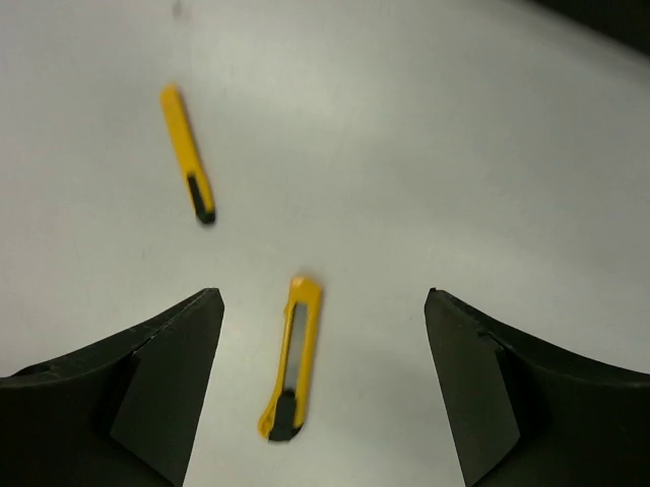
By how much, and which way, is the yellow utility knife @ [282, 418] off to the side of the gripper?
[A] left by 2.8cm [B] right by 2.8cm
[A] left by 2.8cm
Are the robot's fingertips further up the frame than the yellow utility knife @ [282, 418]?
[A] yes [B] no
[A] yes
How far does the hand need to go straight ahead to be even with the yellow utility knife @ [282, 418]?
1.0cm.
